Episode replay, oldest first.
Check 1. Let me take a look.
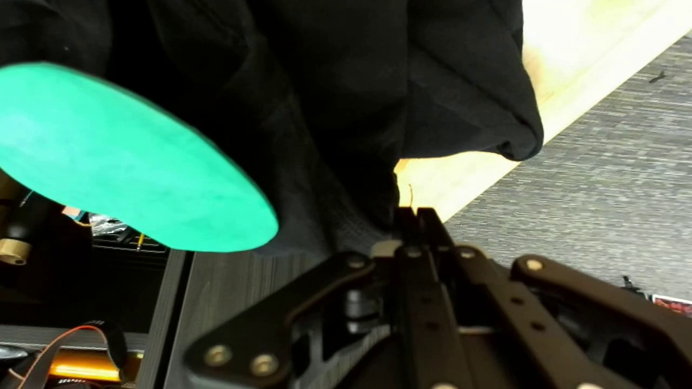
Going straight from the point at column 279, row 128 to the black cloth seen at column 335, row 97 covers 61 mm.
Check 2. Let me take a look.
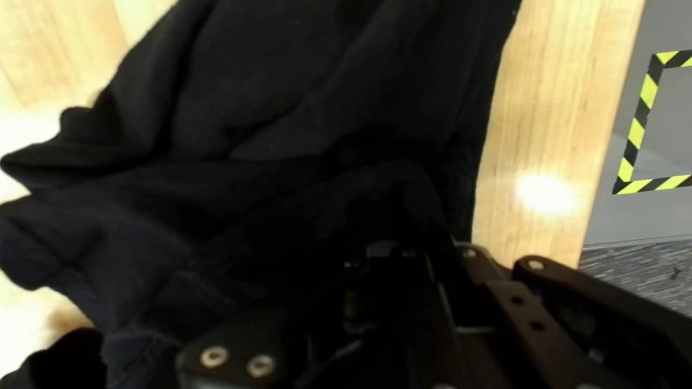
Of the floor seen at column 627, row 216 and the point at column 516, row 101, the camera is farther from the floor seen at column 627, row 216.
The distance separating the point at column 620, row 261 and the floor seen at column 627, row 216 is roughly 180 mm.
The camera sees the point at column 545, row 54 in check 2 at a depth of 171 mm.
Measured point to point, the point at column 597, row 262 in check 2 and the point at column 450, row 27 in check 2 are 1425 mm apart.
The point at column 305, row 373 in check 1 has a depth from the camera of 101 mm.
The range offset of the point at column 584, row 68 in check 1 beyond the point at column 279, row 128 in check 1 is 96 mm.
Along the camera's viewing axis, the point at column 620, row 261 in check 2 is 1305 mm out.
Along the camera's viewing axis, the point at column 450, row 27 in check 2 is 144 mm out.
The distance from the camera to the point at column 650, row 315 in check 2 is 98 mm.
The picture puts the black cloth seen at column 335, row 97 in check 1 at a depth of 208 mm.
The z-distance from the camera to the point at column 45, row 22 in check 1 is 159 mm.
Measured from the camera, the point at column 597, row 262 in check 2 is 1300 mm away.
